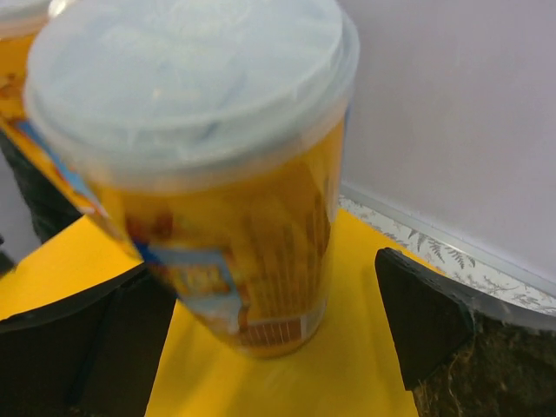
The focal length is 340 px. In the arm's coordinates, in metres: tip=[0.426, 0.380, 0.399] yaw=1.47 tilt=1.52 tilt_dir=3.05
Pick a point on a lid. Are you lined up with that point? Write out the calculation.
Lid: pixel (22, 16)
Spot straight below the gripper: (285, 294)
Offset right in the picture ≈ -0.066 m
Offset up in the picture ≈ 0.025 m
Picture right, in the arm's axes = (cos(yaw), sin(yaw)) = (cos(1.47), sin(1.47)) = (0.101, 0.995)
Picture up, in the arm's axes = (-sin(yaw), cos(yaw)) = (-0.995, 0.101)
Move = offset right × picture right + offset up × picture up = -0.066 × (0.101, 0.995) + 0.025 × (-0.995, 0.101) = (-0.032, -0.063) m
New position = tip + move = (0.426, 0.380) + (-0.032, -0.063) = (0.394, 0.317) m
Distance to move = √((-0.032)² + (-0.063)²) = 0.071 m
Lined up (within 0.02 m)? 0.071 ≥ 0.02, so no
